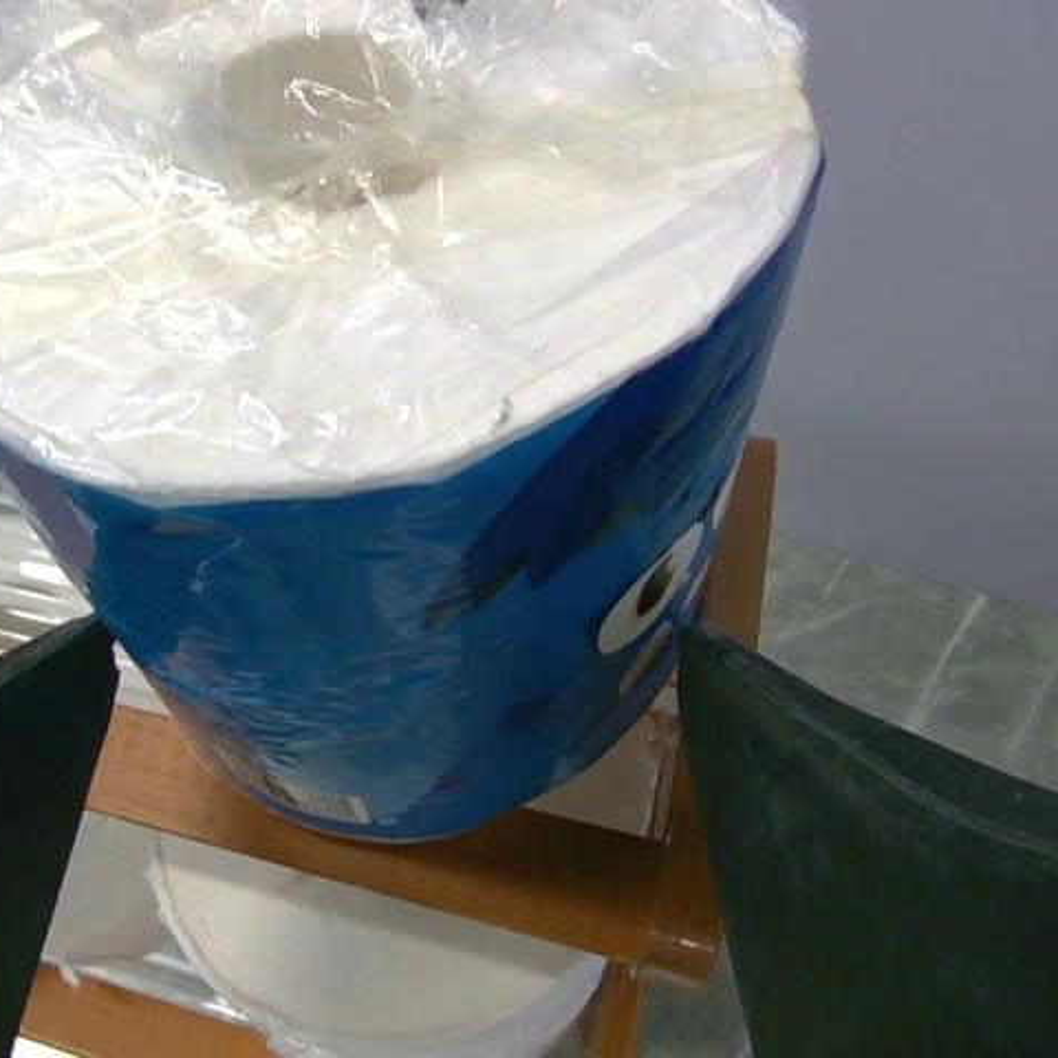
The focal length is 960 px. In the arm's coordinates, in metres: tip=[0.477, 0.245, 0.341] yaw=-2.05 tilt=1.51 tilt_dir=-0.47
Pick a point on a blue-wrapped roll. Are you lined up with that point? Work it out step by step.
Blue-wrapped roll: pixel (355, 441)
Where the gripper would land if lowered vertically: (388, 644)
Offset right in the image ≈ 0.008 m (as if seen from straight overhead; perspective puts the point's pixel left of the landing spot)
Offset up in the image ≈ -0.022 m (as if seen from straight overhead; perspective puts the point's pixel above the landing spot)
Image right, in the arm's axes = (cos(yaw), sin(yaw)) = (cos(-2.05), sin(-2.05)) = (-0.461, -0.887)
Image up, in the arm's axes = (-sin(yaw), cos(yaw)) = (0.887, -0.461)
Move = offset right × image right + offset up × image up = 0.008 × (-0.461, -0.887) + (-0.022) × (0.887, -0.461) = (-0.023, 0.003) m
Goal = tip + move = (0.477, 0.245) + (-0.023, 0.003) = (0.454, 0.248) m
Distance to move = √((-0.023)² + 0.003²) = 0.023 m
Lined up (within 0.02 m)? 0.023 ≥ 0.02, so no
